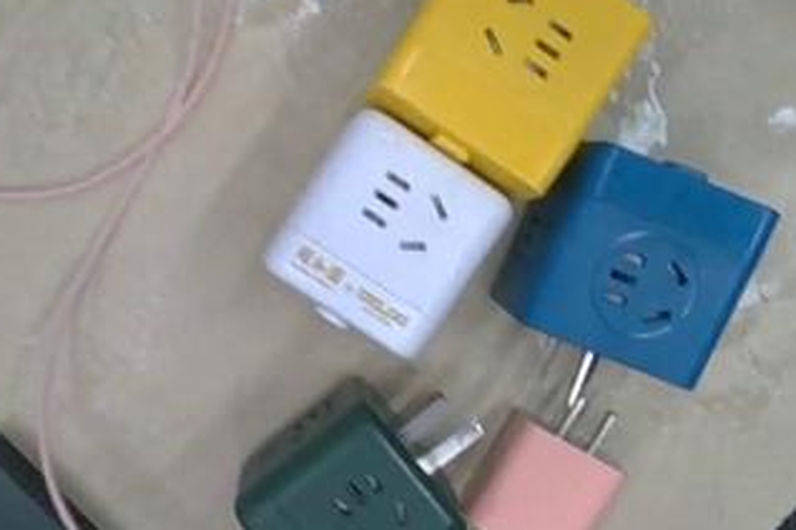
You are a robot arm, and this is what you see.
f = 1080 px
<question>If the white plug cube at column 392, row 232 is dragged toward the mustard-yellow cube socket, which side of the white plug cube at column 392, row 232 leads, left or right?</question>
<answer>right</answer>
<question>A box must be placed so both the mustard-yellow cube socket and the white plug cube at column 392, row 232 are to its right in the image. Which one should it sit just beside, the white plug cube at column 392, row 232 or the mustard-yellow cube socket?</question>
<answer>the white plug cube</answer>
